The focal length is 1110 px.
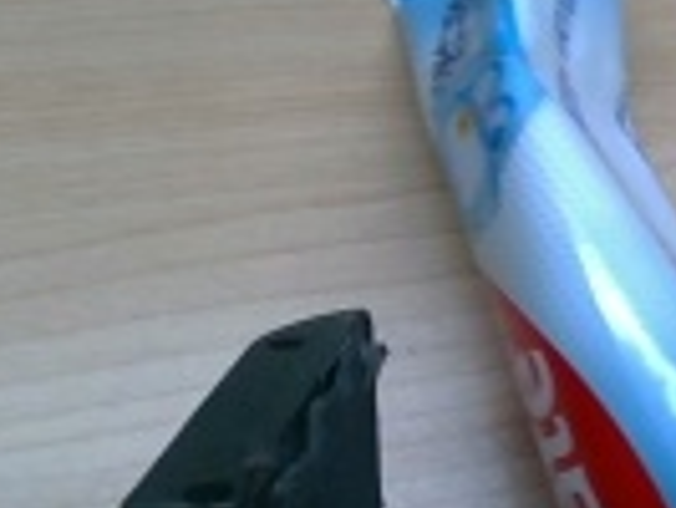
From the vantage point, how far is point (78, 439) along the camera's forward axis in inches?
6.91

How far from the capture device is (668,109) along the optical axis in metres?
0.206

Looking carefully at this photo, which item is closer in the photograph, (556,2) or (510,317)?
(510,317)

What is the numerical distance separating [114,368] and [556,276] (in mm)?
75

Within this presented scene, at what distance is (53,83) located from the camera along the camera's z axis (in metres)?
0.219

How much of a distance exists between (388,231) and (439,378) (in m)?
0.031

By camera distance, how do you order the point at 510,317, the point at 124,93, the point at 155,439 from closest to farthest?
the point at 510,317 → the point at 155,439 → the point at 124,93

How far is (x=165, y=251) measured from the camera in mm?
195

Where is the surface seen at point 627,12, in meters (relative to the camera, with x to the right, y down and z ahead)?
(0.059, -0.050, 0.223)

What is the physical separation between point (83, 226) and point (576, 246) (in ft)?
0.301

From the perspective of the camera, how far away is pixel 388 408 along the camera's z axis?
0.174 metres

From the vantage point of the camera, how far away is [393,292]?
0.613ft

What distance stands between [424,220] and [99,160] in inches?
2.30

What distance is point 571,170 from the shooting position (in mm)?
150

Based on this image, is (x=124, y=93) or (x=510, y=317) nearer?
(x=510, y=317)

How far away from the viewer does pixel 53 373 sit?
0.183 metres

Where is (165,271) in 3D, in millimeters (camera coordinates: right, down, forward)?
(-27, 3, 192)

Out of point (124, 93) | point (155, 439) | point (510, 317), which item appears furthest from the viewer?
point (124, 93)

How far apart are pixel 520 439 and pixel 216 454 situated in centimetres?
9.7

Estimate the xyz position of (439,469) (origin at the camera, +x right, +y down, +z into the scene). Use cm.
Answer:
(1.6, 3.3, 16.7)

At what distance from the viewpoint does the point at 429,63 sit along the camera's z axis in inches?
7.53

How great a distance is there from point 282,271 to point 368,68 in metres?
0.049
